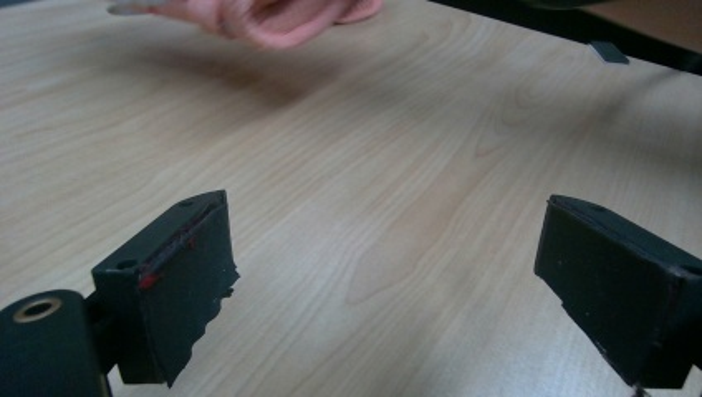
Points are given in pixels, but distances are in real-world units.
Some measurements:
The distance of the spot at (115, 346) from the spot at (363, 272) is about 10.7 cm.
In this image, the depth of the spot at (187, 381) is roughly 12.6 cm.
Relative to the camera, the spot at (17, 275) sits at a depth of 15.2 cm.
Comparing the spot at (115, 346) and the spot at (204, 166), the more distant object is the spot at (204, 166).
